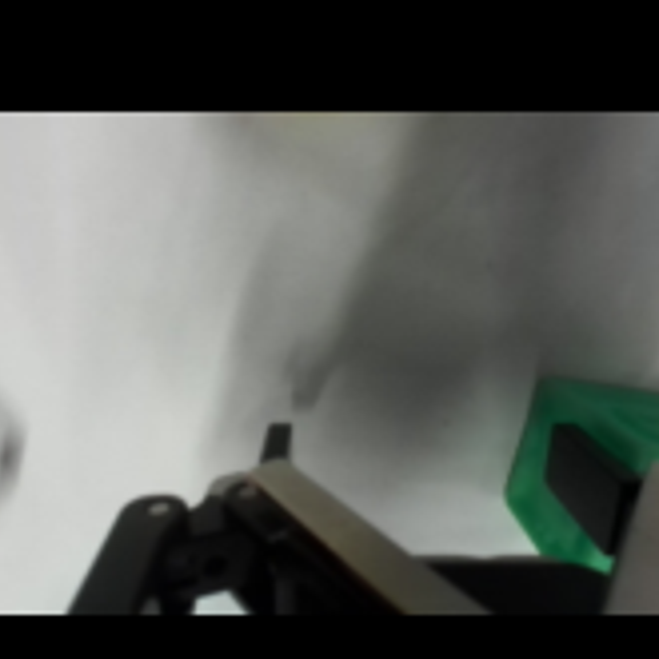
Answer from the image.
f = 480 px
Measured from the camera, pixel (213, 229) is 16.3 cm away.
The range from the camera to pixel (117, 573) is 7.8 cm.
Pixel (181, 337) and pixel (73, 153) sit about 6.7 cm from each other.
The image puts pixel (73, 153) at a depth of 15.8 cm.
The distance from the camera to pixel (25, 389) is 17.3 cm.
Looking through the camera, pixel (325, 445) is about 17.9 cm away.
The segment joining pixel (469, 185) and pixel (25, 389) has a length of 17.0 cm.
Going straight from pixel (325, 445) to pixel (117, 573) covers 10.7 cm.
